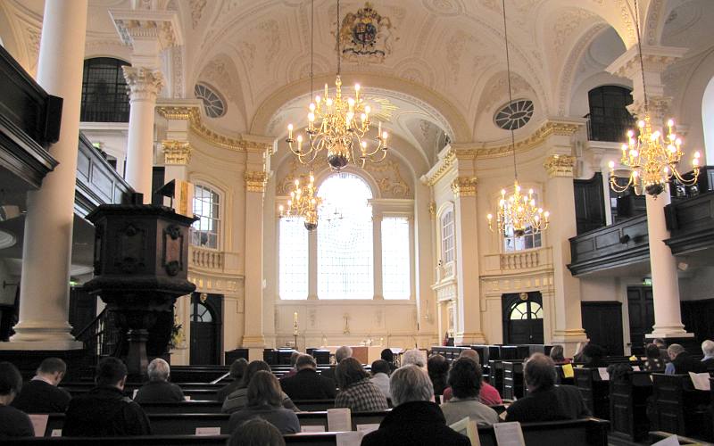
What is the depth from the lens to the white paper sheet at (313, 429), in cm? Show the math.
Edge pixels: (300, 429), (325, 429)
Actual size parallel to the image plane ~ 17.7 cm
Size in the image = 325 - 300 = 25 px
Focal length ~ 650 px
Distance from the camera = focal length * actual size / size in the image = 650 * 17.7 / 25 = 460.2 cm
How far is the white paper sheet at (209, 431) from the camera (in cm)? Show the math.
Edge pixels: (195, 431), (220, 431)
Actual size parallel to the image plane ~ 17.6 cm
Size in the image = 220 - 195 = 25 px
Distance from the camera = focal length * actual size / size in the image = 650 * 17.6 / 25 = 457.6 cm
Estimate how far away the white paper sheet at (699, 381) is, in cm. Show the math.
Edge pixels: (689, 377), (710, 377)
Actual size parallel to the image plane ~ 26.4 cm
Size in the image = 710 - 689 = 21 px
Distance from the camera = focal length * actual size / size in the image = 650 * 26.4 / 21 = 817.1 cm
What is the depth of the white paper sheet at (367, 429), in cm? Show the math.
Edge pixels: (356, 427), (379, 426)
Actual size parallel to the image plane ~ 16.1 cm
Size in the image = sqrt((379 - 356)**2 + (427 - 426)**2) = 23 px
Distance from the camera = focal length * actual size / size in the image = 650 * 16.1 / 23 = 455.0 cm
